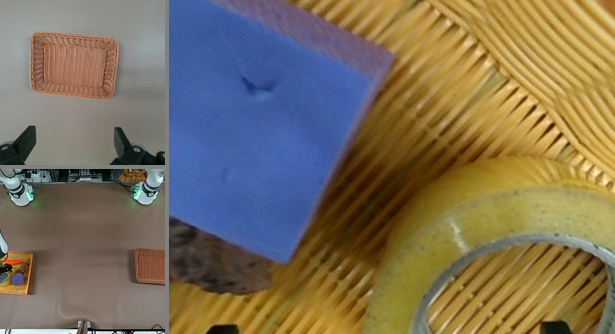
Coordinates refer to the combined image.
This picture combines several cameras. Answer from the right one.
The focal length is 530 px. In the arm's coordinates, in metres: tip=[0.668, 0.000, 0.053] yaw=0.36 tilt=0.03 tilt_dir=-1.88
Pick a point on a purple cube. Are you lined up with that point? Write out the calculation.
Purple cube: at (241, 120)
Going straight down, the gripper lands at: (392, 325)
Offset right in the picture ≈ -0.038 m
Offset up in the picture ≈ 0.068 m
Picture right, in the arm's axes = (cos(yaw), sin(yaw)) = (cos(0.36), sin(0.36)) = (0.936, 0.352)
Picture up, in the arm's axes = (-sin(yaw), cos(yaw)) = (-0.352, 0.936)
Move = offset right × picture right + offset up × picture up = -0.038 × (0.936, 0.352) + 0.068 × (-0.352, 0.936) = (-0.060, 0.050) m
Target = tip + move = (0.668, 0.000) + (-0.060, 0.050) = (0.608, 0.050) m
Distance to move = √((-0.060)² + 0.050²) = 0.078 m
Lined up (within 0.02 m)? 0.078 ≥ 0.02, so no
